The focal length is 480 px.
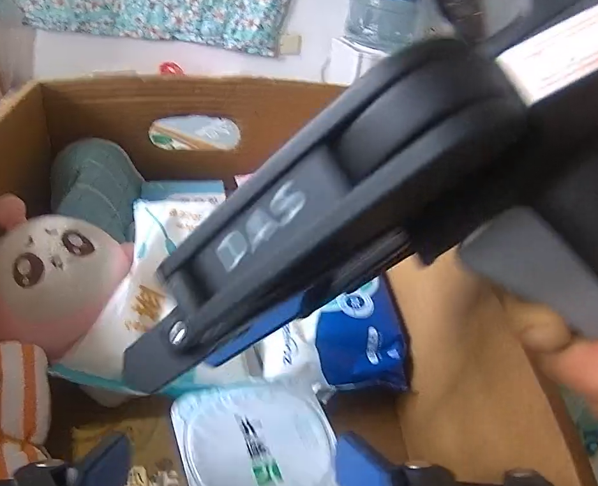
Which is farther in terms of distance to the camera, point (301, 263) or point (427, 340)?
point (427, 340)

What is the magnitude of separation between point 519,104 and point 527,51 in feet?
0.04

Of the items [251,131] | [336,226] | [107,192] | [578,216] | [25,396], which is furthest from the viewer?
[251,131]

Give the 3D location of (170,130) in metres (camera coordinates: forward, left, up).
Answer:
(0.407, 0.110, 0.102)

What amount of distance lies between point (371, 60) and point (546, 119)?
1.72 metres

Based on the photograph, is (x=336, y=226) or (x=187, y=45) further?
(x=187, y=45)

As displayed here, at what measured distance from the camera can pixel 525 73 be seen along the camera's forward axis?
0.09 meters

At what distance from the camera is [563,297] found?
11.7cm

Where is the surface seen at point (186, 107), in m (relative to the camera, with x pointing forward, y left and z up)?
(0.399, 0.094, 0.120)

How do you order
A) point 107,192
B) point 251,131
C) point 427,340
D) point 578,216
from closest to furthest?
point 578,216 < point 427,340 < point 107,192 < point 251,131

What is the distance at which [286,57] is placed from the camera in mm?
1860

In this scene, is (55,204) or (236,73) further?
(236,73)

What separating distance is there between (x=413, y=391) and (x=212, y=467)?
0.14 m

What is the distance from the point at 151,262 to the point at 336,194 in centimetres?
19.1

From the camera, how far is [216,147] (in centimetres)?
42.1

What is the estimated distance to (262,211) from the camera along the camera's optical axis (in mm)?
95

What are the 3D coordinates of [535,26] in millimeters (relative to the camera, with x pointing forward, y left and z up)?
(86, -51, 48)

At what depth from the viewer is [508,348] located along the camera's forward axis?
181 millimetres

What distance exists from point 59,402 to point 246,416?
0.12m

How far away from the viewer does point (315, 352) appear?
25.0 centimetres

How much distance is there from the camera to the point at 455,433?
207mm

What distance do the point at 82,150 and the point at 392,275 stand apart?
26.3 centimetres

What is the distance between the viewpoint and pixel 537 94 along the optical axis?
3.47 inches
